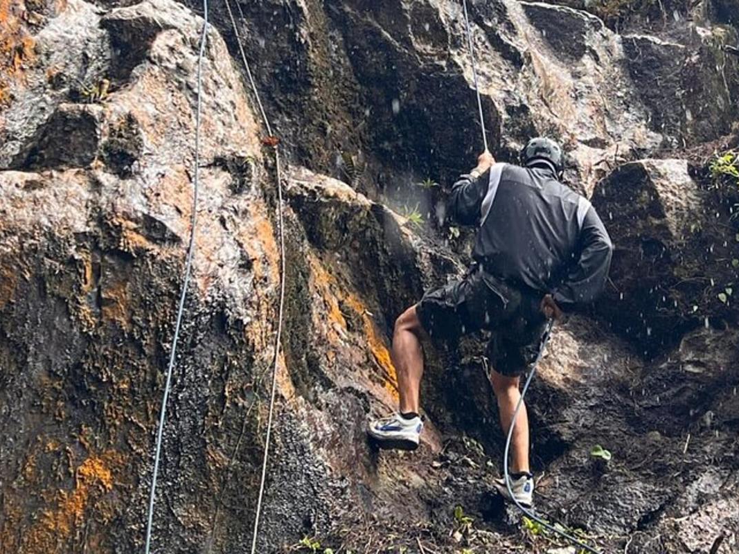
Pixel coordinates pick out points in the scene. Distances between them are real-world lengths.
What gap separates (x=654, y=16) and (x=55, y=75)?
6929 mm

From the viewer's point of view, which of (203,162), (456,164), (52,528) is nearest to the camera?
(52,528)

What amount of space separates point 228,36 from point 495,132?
252 cm

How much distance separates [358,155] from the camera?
301 inches

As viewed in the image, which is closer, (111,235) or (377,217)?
(111,235)

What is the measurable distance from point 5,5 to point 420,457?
4289mm

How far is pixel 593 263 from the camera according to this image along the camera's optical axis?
583cm

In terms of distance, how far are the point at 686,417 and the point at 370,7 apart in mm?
4498

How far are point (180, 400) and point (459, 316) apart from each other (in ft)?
6.59

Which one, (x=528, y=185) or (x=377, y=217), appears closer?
(x=528, y=185)

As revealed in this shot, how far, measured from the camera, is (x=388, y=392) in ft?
21.0

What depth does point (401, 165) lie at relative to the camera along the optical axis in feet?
25.7

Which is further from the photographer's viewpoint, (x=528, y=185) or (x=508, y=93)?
(x=508, y=93)

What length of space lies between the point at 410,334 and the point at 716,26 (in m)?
5.93

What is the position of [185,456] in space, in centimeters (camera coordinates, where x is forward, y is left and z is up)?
(497, 107, -104)

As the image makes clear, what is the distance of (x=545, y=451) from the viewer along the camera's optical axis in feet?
22.2

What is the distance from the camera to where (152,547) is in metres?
4.88

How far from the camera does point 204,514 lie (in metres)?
5.03

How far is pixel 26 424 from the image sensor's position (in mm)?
4645

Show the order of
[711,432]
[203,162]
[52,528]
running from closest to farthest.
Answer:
[52,528] < [203,162] < [711,432]

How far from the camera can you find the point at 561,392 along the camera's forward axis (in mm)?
6929

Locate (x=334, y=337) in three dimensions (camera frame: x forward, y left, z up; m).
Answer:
(6.21, 0.25, -0.44)

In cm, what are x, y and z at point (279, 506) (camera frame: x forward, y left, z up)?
(524, 55, -141)
